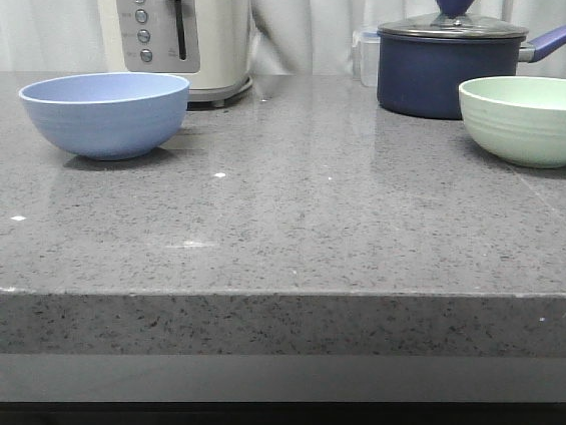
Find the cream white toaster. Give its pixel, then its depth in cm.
(191, 27), 54.2 cm
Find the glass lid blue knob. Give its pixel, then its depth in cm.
(456, 2), 55.4 cm
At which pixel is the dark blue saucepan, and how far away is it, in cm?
(424, 62), 52.8 cm
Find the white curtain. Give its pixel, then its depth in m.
(304, 23), 0.836 m
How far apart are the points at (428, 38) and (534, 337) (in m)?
0.36
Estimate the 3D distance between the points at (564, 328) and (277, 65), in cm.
74.0
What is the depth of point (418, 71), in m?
0.53
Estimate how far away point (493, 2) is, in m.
0.81
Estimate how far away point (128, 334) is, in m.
0.25
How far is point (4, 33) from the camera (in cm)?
82.1
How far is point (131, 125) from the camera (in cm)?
38.3
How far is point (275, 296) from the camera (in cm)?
24.5
